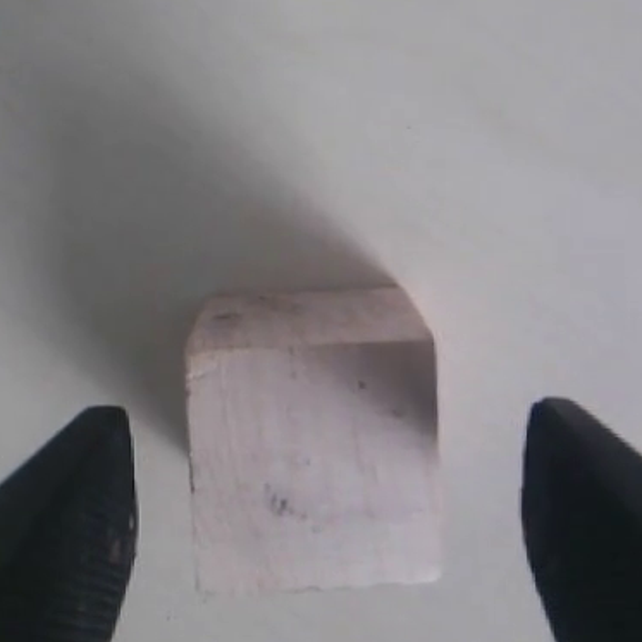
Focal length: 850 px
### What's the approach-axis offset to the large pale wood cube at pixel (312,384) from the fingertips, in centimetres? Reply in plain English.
Along where the gripper points, the separation between its tips and the large pale wood cube at pixel (312,384) is 1 cm.

